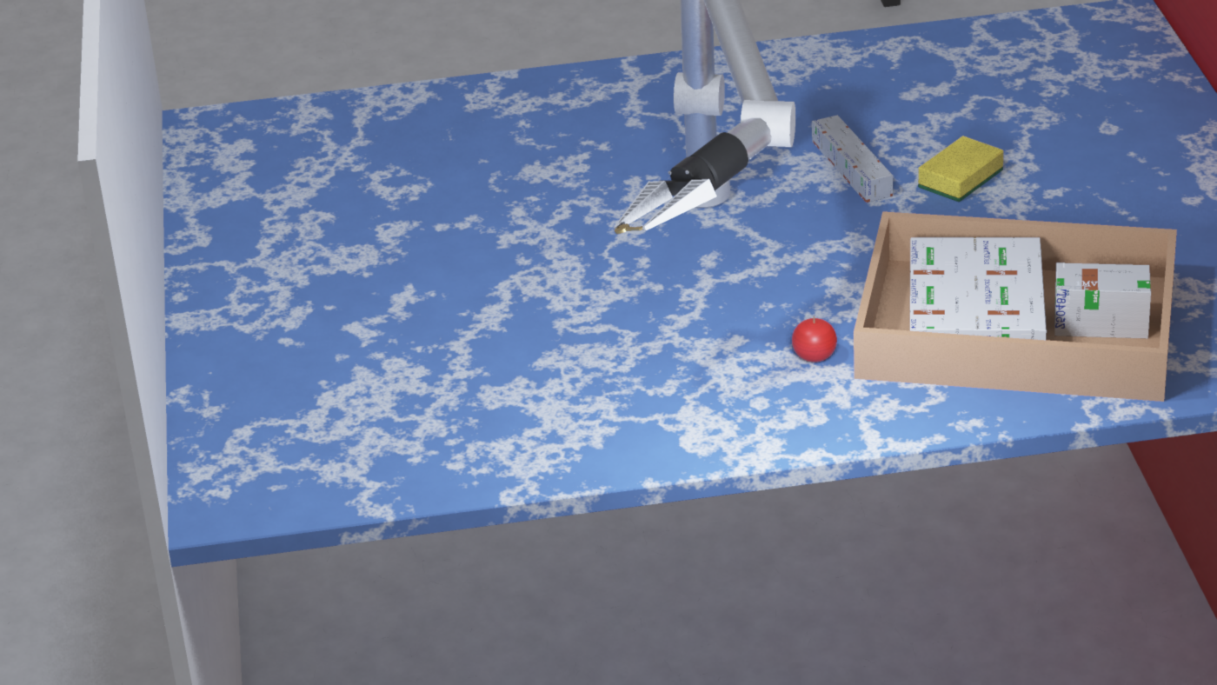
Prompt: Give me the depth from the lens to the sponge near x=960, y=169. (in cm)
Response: Around 399 cm

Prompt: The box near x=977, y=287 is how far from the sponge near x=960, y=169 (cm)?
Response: Around 36 cm

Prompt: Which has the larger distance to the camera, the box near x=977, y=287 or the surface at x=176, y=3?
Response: The surface at x=176, y=3

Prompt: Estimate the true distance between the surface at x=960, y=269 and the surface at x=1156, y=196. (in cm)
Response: Around 42 cm

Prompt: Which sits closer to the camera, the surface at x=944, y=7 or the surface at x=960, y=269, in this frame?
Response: The surface at x=960, y=269

